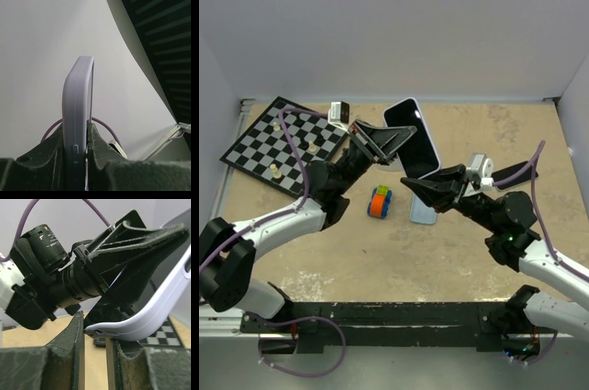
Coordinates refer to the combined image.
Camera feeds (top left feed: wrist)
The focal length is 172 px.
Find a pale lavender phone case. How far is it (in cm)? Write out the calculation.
Position in the image: (75, 103)
Edges: (62, 122), (86, 123)
Size in pixels = √((86 − 62)² + (123 − 122)²) = 24 px
Physical size ≈ 1.2 cm
Depth = focal length × physical size ÷ size in pixels = 172 × 1.2 ÷ 24 = 8.6 cm
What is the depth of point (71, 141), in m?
0.088
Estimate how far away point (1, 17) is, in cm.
63.7
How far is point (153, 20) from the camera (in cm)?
252.6
